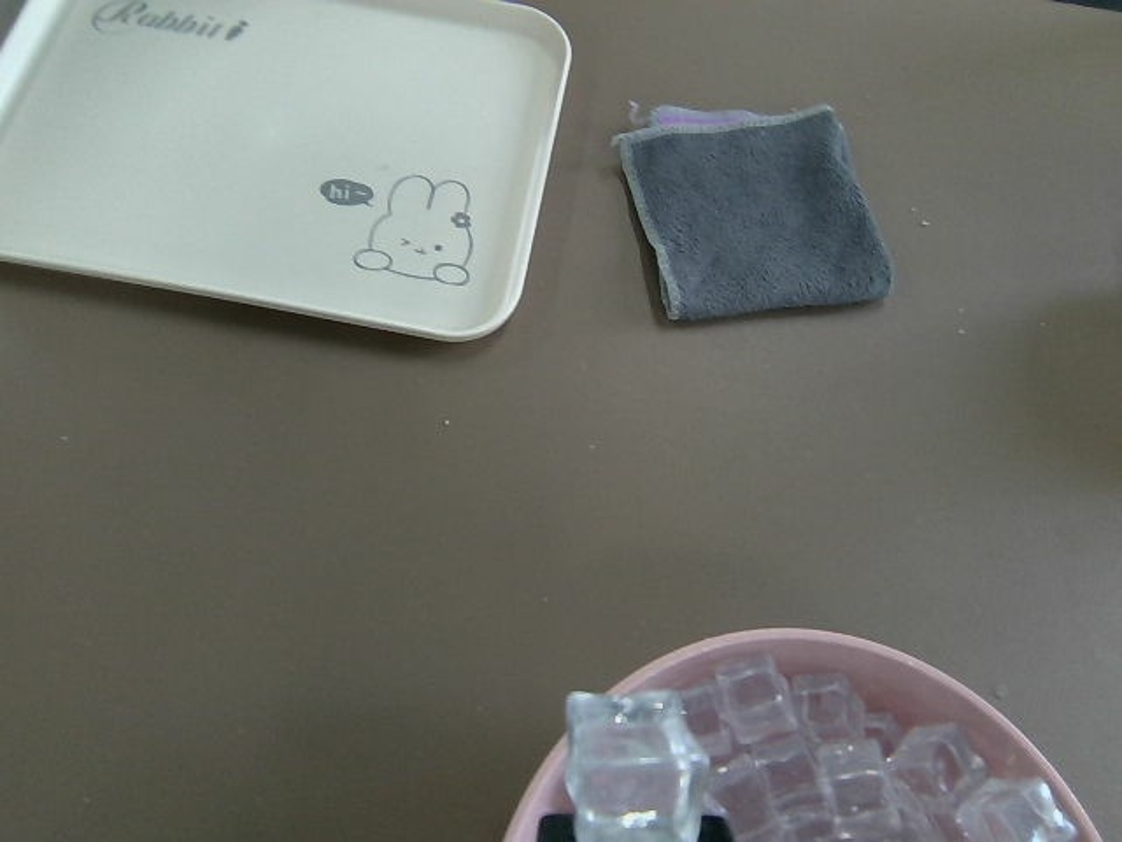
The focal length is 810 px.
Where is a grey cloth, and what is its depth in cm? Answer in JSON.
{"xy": [749, 202], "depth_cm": 46.2}
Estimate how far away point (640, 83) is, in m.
0.508
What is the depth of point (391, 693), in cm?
36.3
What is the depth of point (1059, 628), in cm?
38.3
